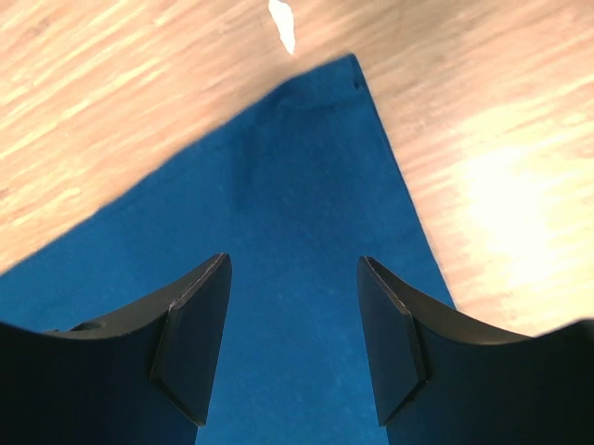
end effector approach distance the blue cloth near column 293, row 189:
7cm
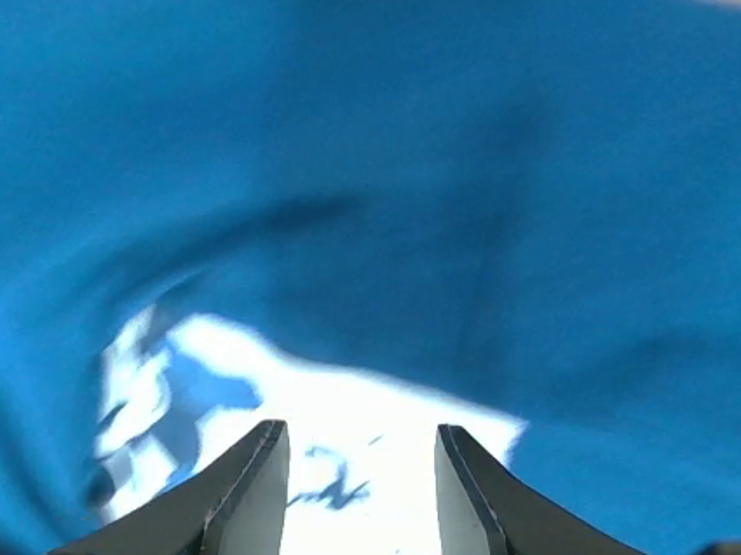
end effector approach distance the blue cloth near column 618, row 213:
3cm
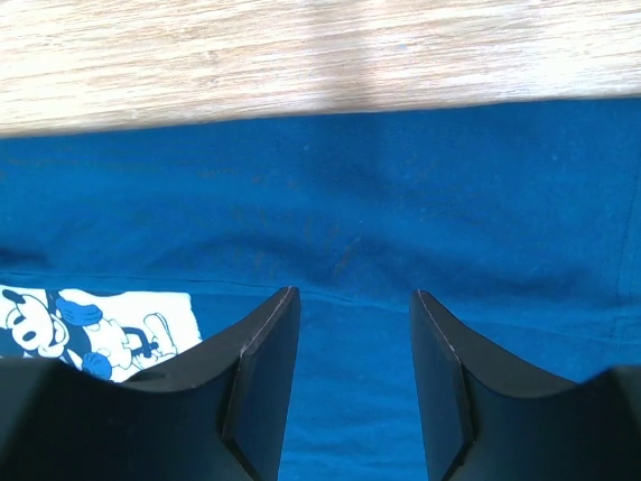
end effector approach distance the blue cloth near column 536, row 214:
7cm
